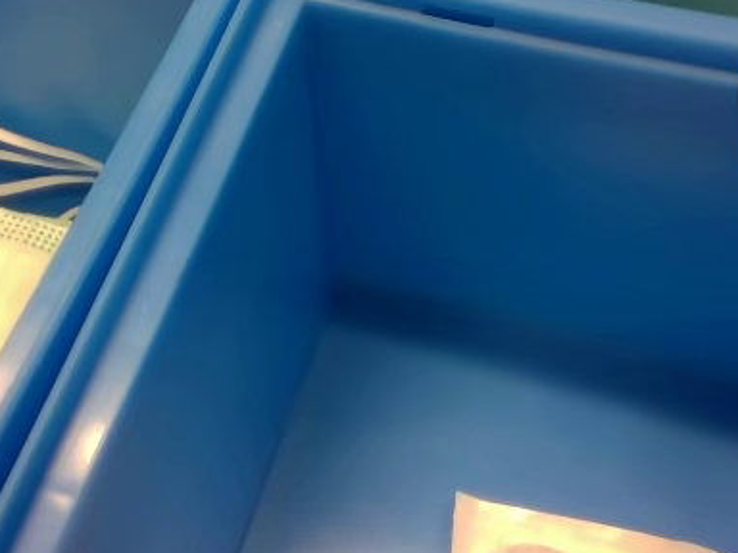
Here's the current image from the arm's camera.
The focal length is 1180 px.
Operator: I want to know how far the spot at 225,321 is from the camera. (in mm) A rough figure will do.
Robot: About 260 mm
Operator: Estimate the camera's range to the spot at 439,398. (in mm) A rough figure will do.
Robot: About 340 mm
Operator: Work out how far the spot at 212,296 is from the camera's viewpoint. (in mm) A rough figure will do.
Robot: About 247 mm
